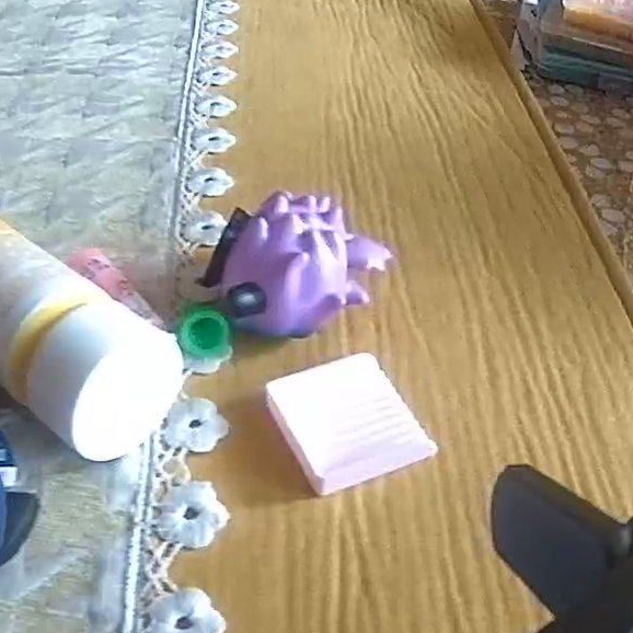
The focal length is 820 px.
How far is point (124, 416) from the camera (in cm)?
24.3
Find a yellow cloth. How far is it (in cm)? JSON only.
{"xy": [376, 90], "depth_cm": 43.8}
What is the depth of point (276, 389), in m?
0.27
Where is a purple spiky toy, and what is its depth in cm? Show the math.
Location: (284, 263)
Edges: (239, 325), (342, 210)
Span in pixels = √((342 − 239)² + (325 − 210)²) = 154 px
Physical span ≈ 5.3 cm
Distance from the camera = focal length × physical span ÷ span in pixels = 820 × 5.3 ÷ 154 = 28.2 cm
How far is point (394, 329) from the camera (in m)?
0.30
